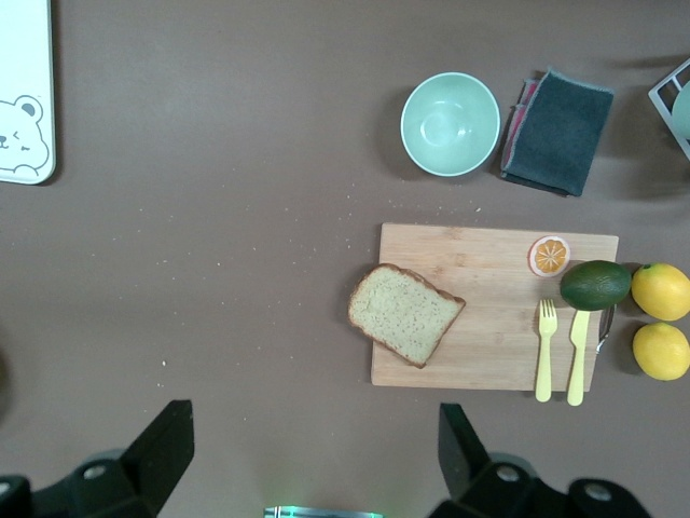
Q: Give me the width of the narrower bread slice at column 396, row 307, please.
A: 5 inches.
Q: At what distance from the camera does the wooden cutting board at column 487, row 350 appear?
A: 24 inches.
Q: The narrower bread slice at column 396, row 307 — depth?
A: 22 inches.
